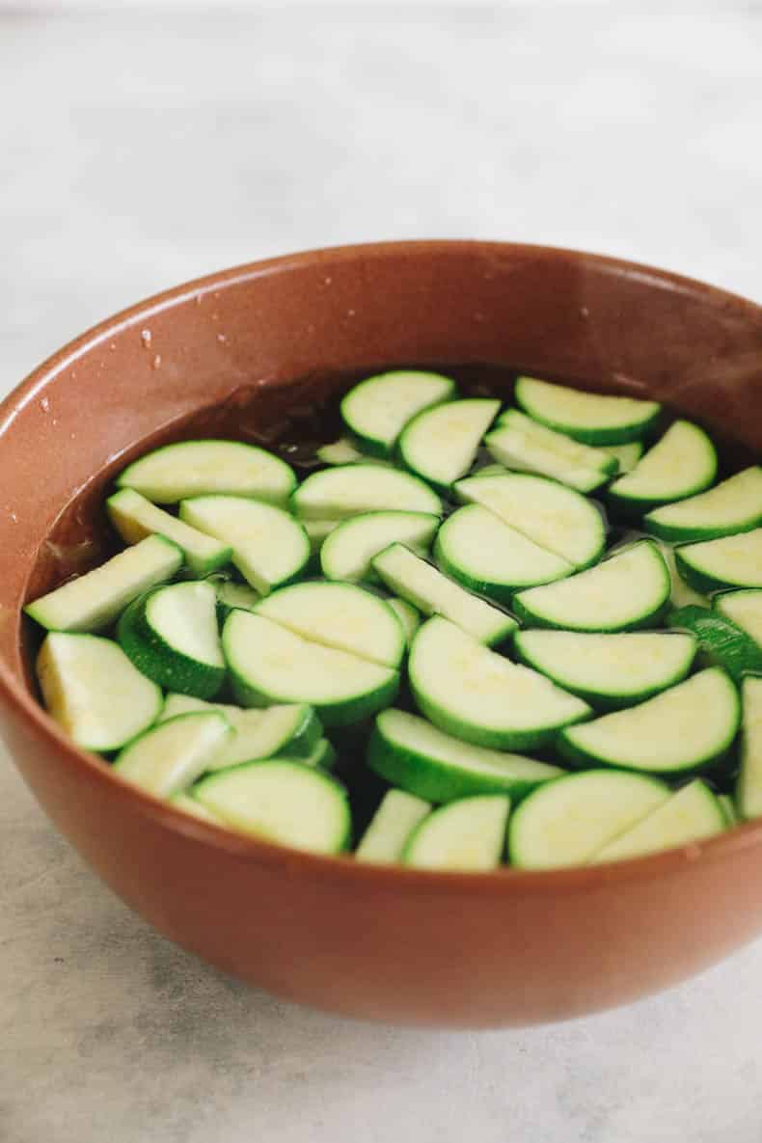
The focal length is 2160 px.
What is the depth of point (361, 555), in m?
0.647
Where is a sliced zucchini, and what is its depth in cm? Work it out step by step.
Pixel: (447, 762)
Endpoints: (369, 745), (557, 776)
Span in pixels = √((557 - 369)² + (776 - 745)²) = 191 px
Physical span ≈ 5.0 cm
Depth = focal length × physical span / span in pixels = 2160 × 5.0 / 191 = 56.5 cm
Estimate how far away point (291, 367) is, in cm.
72.8
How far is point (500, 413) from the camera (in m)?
0.726
